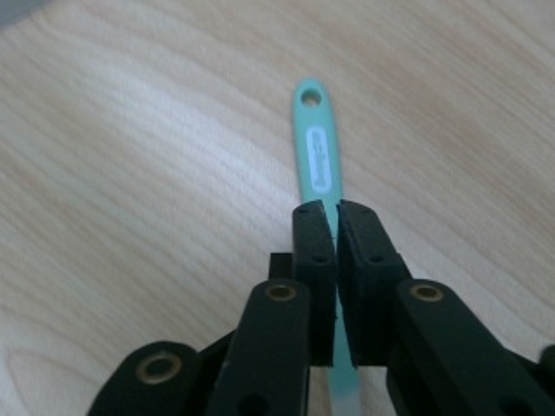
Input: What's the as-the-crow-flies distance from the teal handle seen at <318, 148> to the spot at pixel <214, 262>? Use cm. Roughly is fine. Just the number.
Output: 5
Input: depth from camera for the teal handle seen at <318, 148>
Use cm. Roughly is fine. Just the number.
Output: 13
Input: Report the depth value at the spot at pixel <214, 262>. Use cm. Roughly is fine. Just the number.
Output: 13
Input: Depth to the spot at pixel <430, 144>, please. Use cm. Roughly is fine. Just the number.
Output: 14
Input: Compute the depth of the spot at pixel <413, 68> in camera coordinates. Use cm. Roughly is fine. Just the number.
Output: 15
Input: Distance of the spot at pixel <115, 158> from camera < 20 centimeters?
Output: yes
